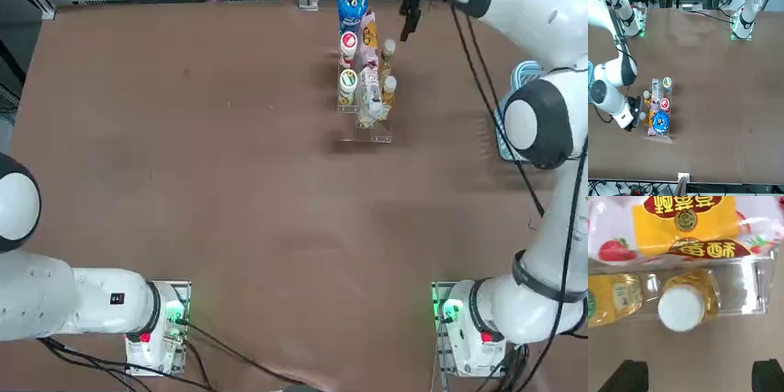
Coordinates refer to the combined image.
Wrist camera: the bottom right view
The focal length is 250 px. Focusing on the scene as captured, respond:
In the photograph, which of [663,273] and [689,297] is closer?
[689,297]

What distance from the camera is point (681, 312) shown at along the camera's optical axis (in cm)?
21.2

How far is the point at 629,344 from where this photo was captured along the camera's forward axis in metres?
0.398

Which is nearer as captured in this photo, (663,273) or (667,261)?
(667,261)

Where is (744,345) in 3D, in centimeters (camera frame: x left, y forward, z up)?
(-9.1, 37.1, -8.0)

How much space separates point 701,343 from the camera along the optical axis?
38.1cm

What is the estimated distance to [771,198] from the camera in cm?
18.5

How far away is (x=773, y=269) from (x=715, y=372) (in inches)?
7.20

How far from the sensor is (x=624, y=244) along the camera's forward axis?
0.198m

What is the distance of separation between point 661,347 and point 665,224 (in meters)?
0.241

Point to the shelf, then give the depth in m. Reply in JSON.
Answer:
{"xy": [763, 286], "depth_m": 0.356}

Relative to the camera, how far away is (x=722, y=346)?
0.376m

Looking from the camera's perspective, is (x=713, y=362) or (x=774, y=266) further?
(x=713, y=362)

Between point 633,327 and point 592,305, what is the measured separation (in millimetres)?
133

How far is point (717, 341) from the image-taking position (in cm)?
37.7

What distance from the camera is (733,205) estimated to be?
18.5 centimetres

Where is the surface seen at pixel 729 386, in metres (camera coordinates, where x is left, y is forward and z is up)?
(-0.068, 0.381, -0.145)

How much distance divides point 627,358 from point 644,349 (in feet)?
0.098
